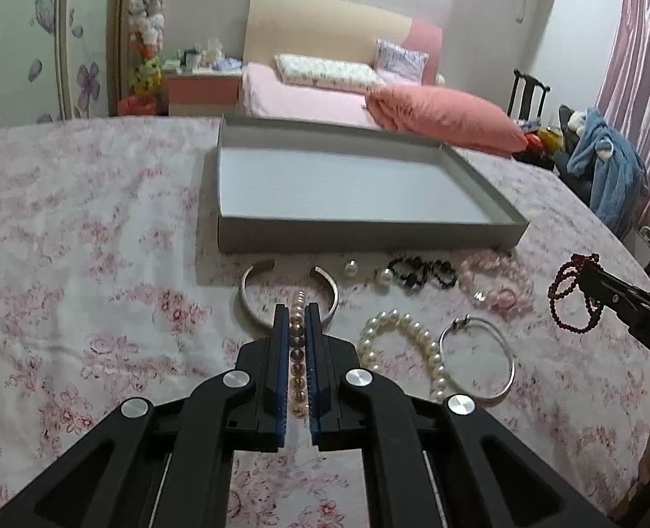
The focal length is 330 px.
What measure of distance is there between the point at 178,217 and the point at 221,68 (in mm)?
1877

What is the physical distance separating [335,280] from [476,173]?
283 millimetres

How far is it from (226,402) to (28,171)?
1.289ft

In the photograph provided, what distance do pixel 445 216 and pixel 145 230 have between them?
1.004 feet

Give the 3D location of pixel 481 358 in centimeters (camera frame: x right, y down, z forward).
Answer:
(11.7, 7.2, 22.1)

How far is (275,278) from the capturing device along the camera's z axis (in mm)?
237

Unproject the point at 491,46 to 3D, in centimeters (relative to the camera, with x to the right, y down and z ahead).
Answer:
(154.1, -186.3, 218.9)

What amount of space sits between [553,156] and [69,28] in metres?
3.103

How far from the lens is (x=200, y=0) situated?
1.499 m

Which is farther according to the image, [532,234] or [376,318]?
[532,234]

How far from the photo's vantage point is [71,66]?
985 mm

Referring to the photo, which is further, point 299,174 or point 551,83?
point 551,83

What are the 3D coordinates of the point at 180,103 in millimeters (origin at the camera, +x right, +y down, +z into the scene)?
(-873, -969, 1696)

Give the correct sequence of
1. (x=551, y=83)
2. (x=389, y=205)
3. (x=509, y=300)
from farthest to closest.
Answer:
1. (x=551, y=83)
2. (x=389, y=205)
3. (x=509, y=300)

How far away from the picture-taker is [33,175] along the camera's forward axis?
251 millimetres

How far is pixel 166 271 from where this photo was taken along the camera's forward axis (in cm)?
21.6

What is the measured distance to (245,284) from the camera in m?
0.227

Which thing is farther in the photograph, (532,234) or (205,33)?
(205,33)

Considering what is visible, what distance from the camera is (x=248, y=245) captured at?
242mm

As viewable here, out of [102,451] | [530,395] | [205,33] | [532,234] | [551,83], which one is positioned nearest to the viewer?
[102,451]

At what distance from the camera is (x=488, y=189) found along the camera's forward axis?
1.254ft

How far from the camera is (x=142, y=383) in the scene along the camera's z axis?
155 millimetres

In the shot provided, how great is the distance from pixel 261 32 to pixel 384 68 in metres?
0.885
